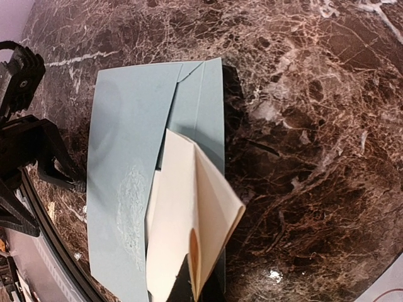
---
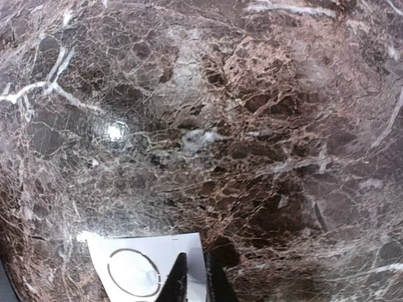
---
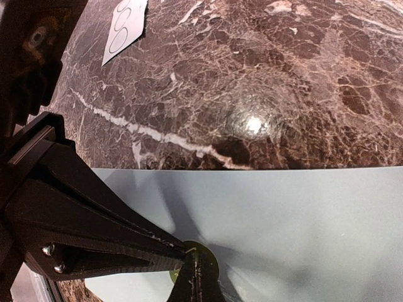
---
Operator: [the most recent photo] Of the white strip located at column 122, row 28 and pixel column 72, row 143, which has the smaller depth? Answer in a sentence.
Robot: It looks like pixel column 72, row 143 is nearer.
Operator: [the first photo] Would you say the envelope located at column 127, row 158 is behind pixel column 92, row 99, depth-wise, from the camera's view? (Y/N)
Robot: N
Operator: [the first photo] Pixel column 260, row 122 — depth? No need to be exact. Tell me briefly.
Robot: Approximately 108 mm.
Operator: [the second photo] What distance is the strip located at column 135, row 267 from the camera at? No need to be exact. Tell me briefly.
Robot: 102 mm or so.
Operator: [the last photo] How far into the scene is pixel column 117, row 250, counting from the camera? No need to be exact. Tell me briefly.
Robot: Roughly 78 mm from the viewpoint.
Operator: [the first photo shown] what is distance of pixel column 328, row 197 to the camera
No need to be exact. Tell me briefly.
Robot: About 91 mm.
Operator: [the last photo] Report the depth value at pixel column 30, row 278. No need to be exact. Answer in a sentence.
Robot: The camera is 252 mm from pixel column 30, row 278.
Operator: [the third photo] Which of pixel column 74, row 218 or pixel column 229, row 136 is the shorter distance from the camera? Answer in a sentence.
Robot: The closer one is pixel column 74, row 218.
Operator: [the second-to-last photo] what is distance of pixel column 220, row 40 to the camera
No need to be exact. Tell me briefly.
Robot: Around 91 mm.
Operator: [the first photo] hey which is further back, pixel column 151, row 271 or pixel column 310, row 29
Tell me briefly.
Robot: Looks like pixel column 151, row 271.
